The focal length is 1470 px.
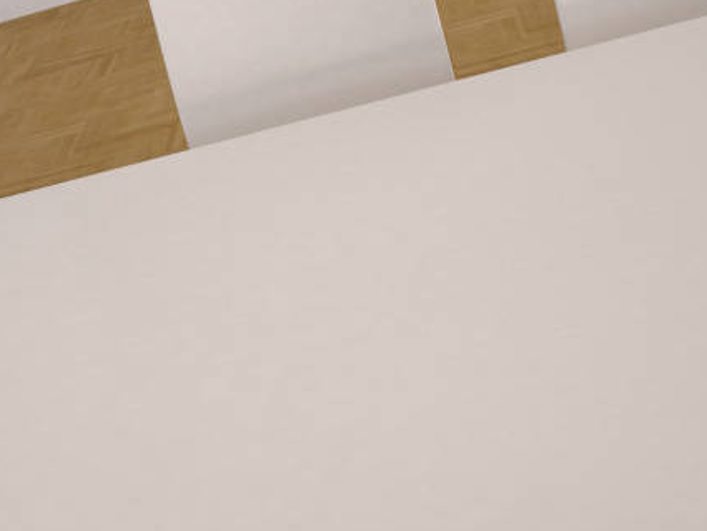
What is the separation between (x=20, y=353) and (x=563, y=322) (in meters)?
0.64

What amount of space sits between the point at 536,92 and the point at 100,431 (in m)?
0.85

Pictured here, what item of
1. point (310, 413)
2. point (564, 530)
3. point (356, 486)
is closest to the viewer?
point (564, 530)

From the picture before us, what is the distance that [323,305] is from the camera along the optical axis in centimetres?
162

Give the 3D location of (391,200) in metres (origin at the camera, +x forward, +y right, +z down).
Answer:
(1.83, 0.05, -0.08)

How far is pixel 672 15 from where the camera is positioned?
250 cm

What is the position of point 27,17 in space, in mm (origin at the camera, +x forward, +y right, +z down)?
(6959, -1570, -1197)

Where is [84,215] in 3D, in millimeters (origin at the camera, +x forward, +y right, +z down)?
(2079, -384, -70)

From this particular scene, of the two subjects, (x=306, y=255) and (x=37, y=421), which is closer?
(x=37, y=421)

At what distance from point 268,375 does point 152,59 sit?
4.26 meters

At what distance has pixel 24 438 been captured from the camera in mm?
1519

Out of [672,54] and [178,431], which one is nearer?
[178,431]

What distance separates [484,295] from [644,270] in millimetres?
159

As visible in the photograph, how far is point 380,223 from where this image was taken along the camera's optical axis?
1779mm

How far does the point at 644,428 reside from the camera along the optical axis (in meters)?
1.26

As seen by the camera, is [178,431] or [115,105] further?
[115,105]

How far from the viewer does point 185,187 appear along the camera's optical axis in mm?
2072

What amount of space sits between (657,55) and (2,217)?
96 centimetres

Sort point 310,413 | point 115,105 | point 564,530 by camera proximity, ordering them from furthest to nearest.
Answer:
point 115,105 → point 310,413 → point 564,530

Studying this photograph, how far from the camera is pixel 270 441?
1.39 metres

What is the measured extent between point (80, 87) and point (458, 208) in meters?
3.98

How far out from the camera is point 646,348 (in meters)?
1.37

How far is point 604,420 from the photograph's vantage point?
129cm
